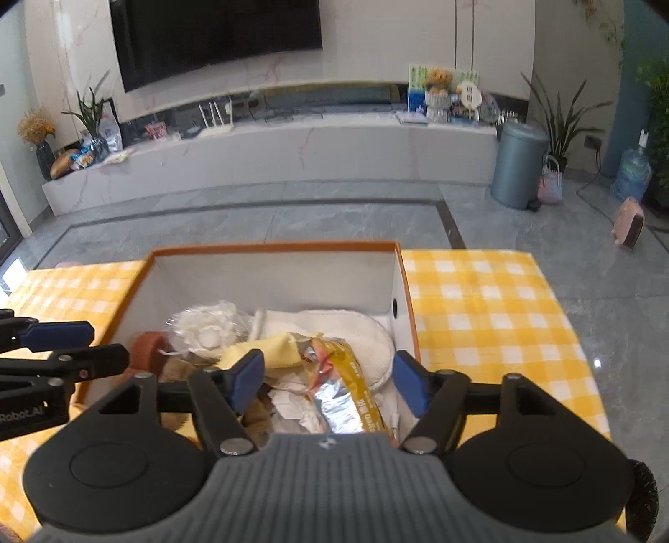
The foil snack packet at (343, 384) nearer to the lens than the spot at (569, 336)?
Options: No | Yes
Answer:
Yes
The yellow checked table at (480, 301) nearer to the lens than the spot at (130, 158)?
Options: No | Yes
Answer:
Yes
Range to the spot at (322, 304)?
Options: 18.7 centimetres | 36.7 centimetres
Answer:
36.7 centimetres
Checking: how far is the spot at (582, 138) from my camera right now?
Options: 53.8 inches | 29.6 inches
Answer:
53.8 inches
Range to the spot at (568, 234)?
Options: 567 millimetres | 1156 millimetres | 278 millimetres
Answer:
1156 millimetres
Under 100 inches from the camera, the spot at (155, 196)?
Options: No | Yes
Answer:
Yes
